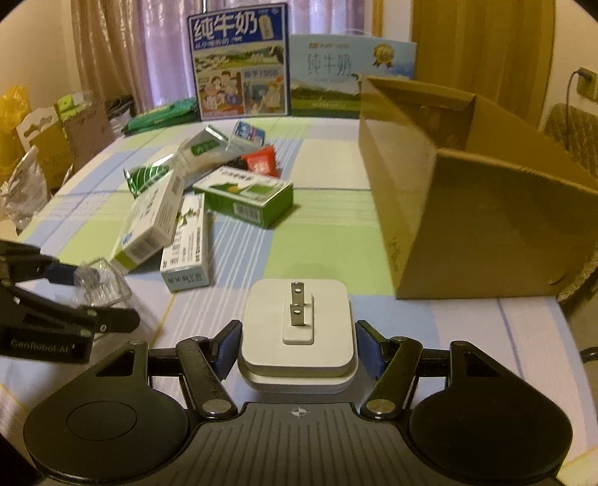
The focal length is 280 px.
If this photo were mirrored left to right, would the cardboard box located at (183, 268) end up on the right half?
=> yes
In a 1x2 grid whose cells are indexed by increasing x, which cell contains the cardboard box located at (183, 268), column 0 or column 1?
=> column 0
